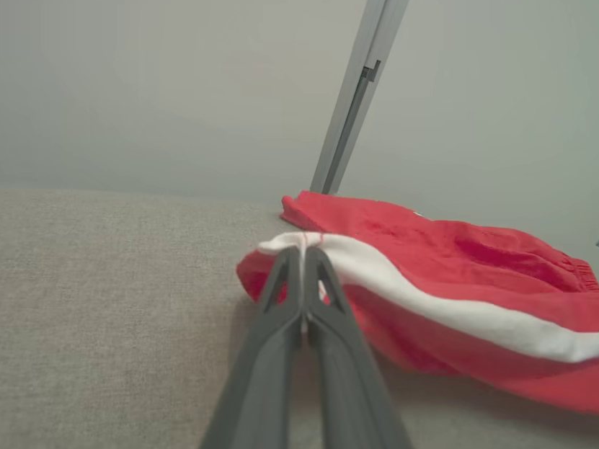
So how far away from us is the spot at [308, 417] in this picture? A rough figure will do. 17cm.
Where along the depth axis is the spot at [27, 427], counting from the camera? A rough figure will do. 14cm.
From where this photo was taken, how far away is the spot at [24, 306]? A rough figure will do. 18cm.
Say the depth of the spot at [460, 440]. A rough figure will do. 18cm.
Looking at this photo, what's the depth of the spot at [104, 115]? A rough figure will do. 52cm.
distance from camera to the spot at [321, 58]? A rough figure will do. 57cm.
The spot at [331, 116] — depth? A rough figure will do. 63cm.
